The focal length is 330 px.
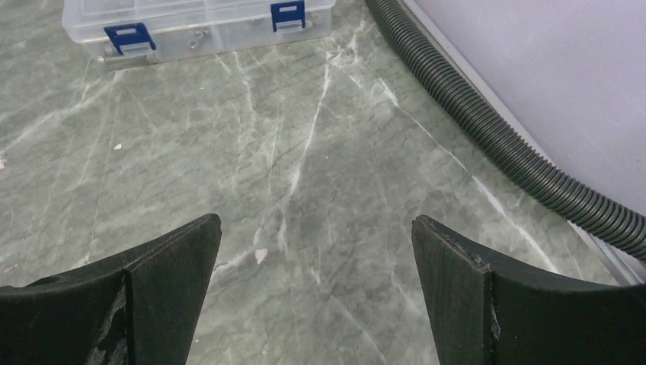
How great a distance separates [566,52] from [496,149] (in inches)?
3.53

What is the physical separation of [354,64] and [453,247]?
0.714ft

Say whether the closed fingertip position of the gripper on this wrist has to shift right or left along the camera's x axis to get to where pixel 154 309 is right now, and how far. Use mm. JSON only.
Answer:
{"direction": "left", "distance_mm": 44}

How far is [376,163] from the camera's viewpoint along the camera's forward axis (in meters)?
0.237

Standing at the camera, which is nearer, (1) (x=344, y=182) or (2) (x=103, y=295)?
(2) (x=103, y=295)

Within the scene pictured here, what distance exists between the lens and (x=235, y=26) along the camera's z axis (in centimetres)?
26.0

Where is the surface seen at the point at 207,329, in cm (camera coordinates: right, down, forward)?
(-6.8, 8.3, 18.3)

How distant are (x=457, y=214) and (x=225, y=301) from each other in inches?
6.16

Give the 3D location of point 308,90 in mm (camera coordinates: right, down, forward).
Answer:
(-17, -73, 267)

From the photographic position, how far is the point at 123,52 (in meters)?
0.246

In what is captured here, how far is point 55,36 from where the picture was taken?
0.286 m

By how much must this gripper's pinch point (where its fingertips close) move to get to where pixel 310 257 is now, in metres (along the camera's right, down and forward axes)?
(-0.006, 0.028, 0.055)

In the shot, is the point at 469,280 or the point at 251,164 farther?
the point at 251,164

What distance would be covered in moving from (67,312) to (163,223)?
158 mm

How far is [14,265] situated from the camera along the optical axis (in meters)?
0.195

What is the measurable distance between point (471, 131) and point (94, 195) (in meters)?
0.262

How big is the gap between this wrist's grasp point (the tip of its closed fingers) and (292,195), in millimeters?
77

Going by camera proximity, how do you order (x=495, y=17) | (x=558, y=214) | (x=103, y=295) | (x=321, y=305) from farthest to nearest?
(x=495, y=17), (x=558, y=214), (x=321, y=305), (x=103, y=295)

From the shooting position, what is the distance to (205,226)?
0.132 metres

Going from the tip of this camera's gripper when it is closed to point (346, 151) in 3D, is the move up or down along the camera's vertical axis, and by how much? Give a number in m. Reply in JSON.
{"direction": "up", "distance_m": 0.040}

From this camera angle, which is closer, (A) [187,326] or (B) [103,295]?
(B) [103,295]

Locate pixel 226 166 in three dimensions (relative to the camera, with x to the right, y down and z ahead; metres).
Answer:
(-0.072, -0.010, 0.231)

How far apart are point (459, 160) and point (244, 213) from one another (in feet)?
0.516

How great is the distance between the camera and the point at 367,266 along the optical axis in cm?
20.2

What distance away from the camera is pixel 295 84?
0.883 feet

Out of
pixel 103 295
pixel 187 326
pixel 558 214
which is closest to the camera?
pixel 103 295

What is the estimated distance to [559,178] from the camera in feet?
0.695
